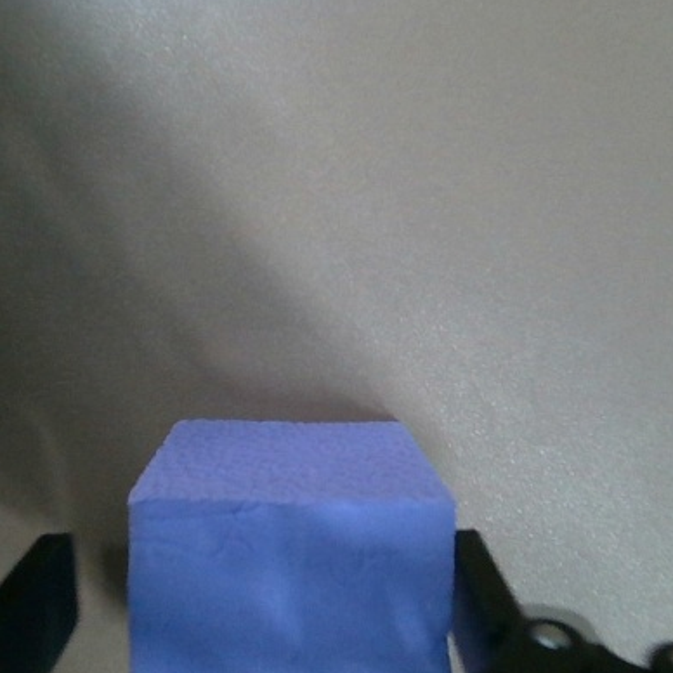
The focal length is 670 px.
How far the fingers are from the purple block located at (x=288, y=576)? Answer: 1.9 inches
